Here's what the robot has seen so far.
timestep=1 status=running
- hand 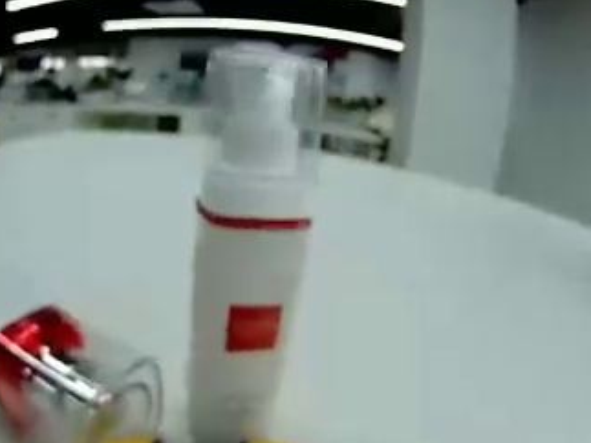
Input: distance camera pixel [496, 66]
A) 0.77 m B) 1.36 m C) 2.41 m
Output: C) 2.41 m
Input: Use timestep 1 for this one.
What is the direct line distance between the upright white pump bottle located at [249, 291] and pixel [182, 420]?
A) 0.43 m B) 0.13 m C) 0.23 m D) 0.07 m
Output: D) 0.07 m
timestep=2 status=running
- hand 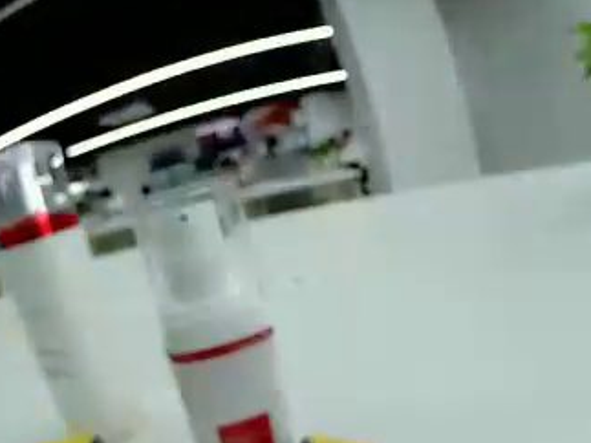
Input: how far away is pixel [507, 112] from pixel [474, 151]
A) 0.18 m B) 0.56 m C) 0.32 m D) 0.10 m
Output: B) 0.56 m
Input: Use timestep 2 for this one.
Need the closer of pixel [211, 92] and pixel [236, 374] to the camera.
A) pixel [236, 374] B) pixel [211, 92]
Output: A) pixel [236, 374]
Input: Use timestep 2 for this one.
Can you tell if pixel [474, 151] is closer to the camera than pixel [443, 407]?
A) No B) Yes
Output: A) No
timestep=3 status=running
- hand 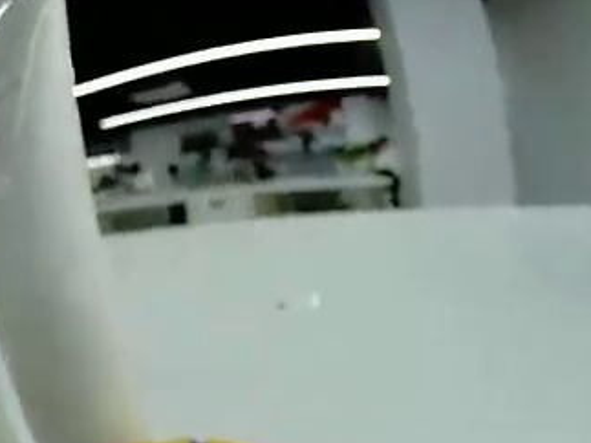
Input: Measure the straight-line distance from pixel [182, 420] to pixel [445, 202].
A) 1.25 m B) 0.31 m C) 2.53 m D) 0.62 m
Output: C) 2.53 m
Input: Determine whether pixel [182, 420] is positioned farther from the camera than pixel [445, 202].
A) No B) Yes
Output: A) No
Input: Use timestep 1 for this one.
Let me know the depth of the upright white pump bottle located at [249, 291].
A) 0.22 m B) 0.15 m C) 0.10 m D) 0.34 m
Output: C) 0.10 m
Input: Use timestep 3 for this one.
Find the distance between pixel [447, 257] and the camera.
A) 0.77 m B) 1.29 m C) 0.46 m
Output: C) 0.46 m
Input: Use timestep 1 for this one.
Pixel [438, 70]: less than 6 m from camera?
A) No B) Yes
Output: B) Yes
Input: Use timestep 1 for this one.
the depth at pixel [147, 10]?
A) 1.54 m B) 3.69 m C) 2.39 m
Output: B) 3.69 m
